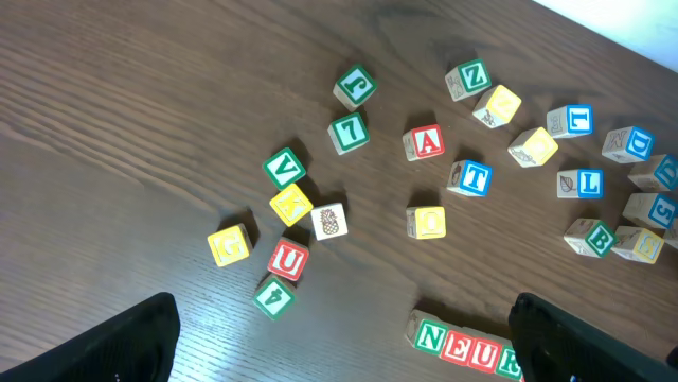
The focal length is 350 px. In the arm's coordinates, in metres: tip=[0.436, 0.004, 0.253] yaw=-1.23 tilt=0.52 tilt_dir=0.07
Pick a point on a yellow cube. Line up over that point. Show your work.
Yellow cube: pixel (290, 203)
Going straight down, the gripper lands at: (301, 236)
Error right in the image ≈ -0.011 m
Error up in the image ≈ 0.034 m
Image right, in the arm's axes = (cos(yaw), sin(yaw)) = (cos(-1.23), sin(-1.23)) = (0.334, -0.942)
Image up, in the arm's axes = (-sin(yaw), cos(yaw)) = (0.942, 0.334)
Move = error right × image right + error up × image up = -0.011 × (0.334, -0.942) + 0.034 × (0.942, 0.334) = (0.028, 0.022) m
Goal = tip + move = (0.436, 0.004) + (0.028, 0.022) = (0.464, 0.026) m
Length of the move = √(0.028² + 0.022²) = 0.036 m
Lined up before moving (within 0.02 m)? 0.036 ≥ 0.02, so no
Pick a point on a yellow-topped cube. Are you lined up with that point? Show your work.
Yellow-topped cube: pixel (500, 102)
Going straight down, the gripper lands at: (301, 236)
Error right in the image ≈ 0.198 m
Error up in the image ≈ 0.139 m
Image right, in the arm's axes = (cos(yaw), sin(yaw)) = (cos(-1.23), sin(-1.23)) = (0.334, -0.942)
Image up, in the arm's axes = (-sin(yaw), cos(yaw)) = (0.942, 0.334)
Move = error right × image right + error up × image up = 0.198 × (0.334, -0.942) + 0.139 × (0.942, 0.334) = (0.197, -0.140) m
Goal = tip + move = (0.436, 0.004) + (0.197, -0.140) = (0.633, -0.136) m
Length of the move = √(0.197² + (-0.140)²) = 0.242 m
Lined up (within 0.02 m)? 0.242 ≥ 0.02, so no
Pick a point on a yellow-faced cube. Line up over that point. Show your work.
Yellow-faced cube: pixel (425, 216)
Going straight down, the gripper lands at: (301, 236)
Error right in the image ≈ 0.119 m
Error up in the image ≈ 0.021 m
Image right, in the arm's axes = (cos(yaw), sin(yaw)) = (cos(-1.23), sin(-1.23)) = (0.334, -0.942)
Image up, in the arm's axes = (-sin(yaw), cos(yaw)) = (0.942, 0.334)
Move = error right × image right + error up × image up = 0.119 × (0.334, -0.942) + 0.021 × (0.942, 0.334) = (0.060, -0.105) m
Goal = tip + move = (0.436, 0.004) + (0.060, -0.105) = (0.496, -0.101) m
Length of the move = √(0.060² + (-0.105)²) = 0.121 m
Lined up before moving (within 0.02 m)? 0.121 ≥ 0.02, so no
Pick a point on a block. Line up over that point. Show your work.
Block: pixel (629, 141)
Going straight down, the gripper lands at: (301, 236)
Error right in the image ≈ 0.348 m
Error up in the image ≈ 0.105 m
Image right, in the arm's axes = (cos(yaw), sin(yaw)) = (cos(-1.23), sin(-1.23)) = (0.334, -0.942)
Image up, in the arm's axes = (-sin(yaw), cos(yaw)) = (0.942, 0.334)
Move = error right × image right + error up × image up = 0.348 × (0.334, -0.942) + 0.105 × (0.942, 0.334) = (0.215, -0.293) m
Goal = tip + move = (0.436, 0.004) + (0.215, -0.293) = (0.651, -0.289) m
Length of the move = √(0.215² + (-0.293)²) = 0.363 m
Lined up before moving (within 0.02 m)? 0.363 ≥ 0.02, so no
